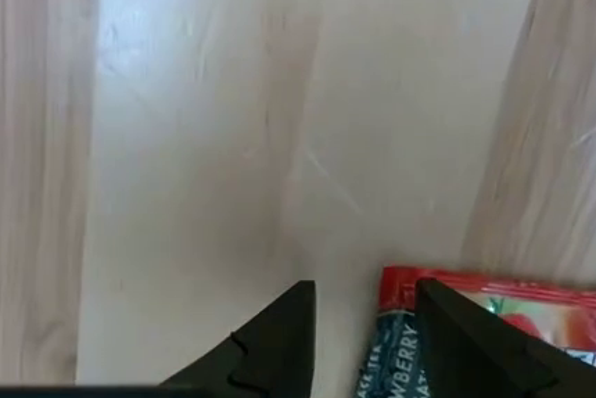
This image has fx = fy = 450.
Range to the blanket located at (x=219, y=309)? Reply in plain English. No blanket in view, so I can't say.
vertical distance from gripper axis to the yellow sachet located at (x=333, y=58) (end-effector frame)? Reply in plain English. No yellow sachet in view, so I can't say.
